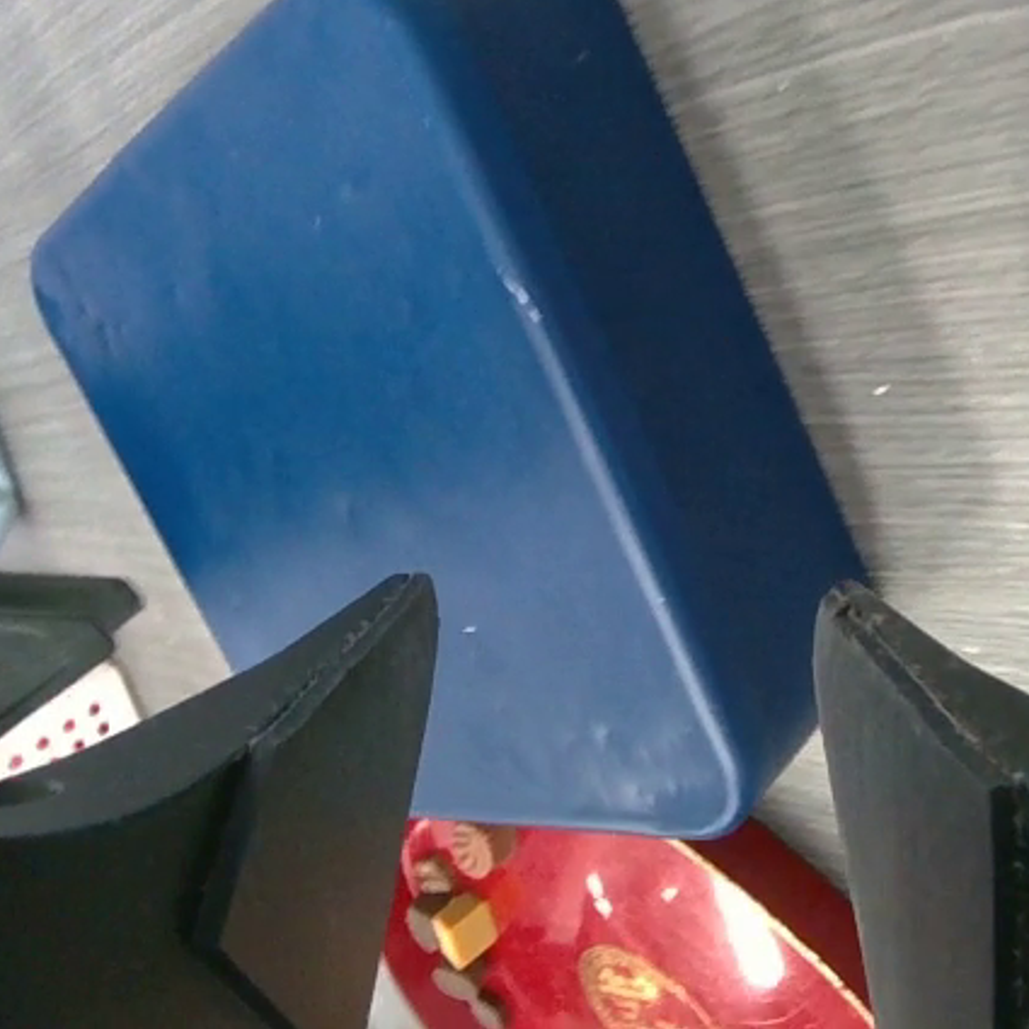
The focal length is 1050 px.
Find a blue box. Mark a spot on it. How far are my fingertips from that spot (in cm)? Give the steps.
Where the fingertips would meet: at (617, 593), depth: about 14.9 cm
Blue box: at (398, 308), depth: about 20.5 cm
Ahead = object depth - fingertip depth = 20.5 - 14.9 = 5.6 cm
Right of the fingertips: about -4.4 cm
Down from the fingertips: about -4.9 cm
Total distance = sqrt(ahead^2 + right^2 + down^2) = sqrt(5.6^2 + (-4.4)^2 + (-4.9)^2) = 8.6 cm
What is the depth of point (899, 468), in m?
0.23
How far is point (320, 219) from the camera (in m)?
0.21
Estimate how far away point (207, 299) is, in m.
0.24
